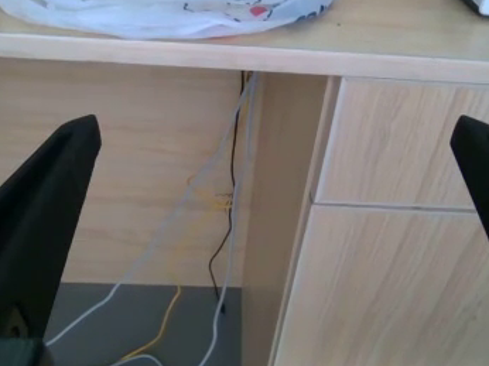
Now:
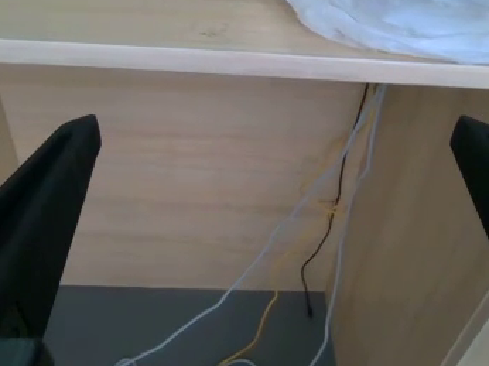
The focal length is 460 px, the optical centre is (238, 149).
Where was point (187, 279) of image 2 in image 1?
[101, 271]
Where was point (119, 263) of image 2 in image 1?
hidden
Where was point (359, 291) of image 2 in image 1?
[247, 287]
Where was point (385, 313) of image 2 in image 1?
[253, 308]
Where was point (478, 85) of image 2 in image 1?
[170, 63]
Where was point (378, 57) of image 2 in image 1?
[54, 32]
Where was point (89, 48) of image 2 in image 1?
out of view
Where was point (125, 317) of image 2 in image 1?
hidden
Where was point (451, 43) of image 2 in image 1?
[101, 15]
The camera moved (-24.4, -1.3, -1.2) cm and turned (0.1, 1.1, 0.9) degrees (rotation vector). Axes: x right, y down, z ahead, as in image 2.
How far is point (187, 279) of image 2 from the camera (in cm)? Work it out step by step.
Match in image 1: (101, 271)
Lens distortion: small
With the camera's turn undone = (101, 271) rotated by (-0.1, -1.1, -0.9) degrees = (93, 275)
Disparity in x = 93 - 187 = -94 px
Pixels from centre = 93 - 238 = -145 px
Depth = (focal length * move right - pixels from centre * move ahead) / disparity = (460 * (-24.4) - (-145) * (-1.2)) / (-94) = (-11224 - 174) / (-94) = -11398 / (-94) = 121.3 cm
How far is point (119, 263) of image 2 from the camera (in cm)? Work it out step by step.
Match in image 1: hidden, so can't triangulate
Estimated depth: about 118.7 cm
